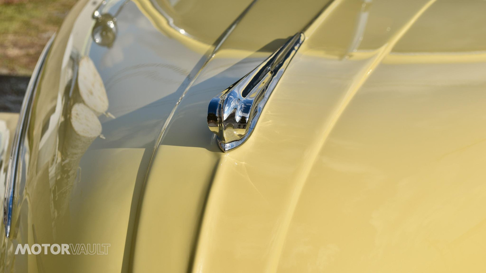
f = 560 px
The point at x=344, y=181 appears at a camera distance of 91.4 centimetres.
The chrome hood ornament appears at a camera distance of 96.9 centimetres.
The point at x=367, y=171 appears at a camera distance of 92.0 centimetres.
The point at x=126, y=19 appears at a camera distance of 131.9 centimetres.
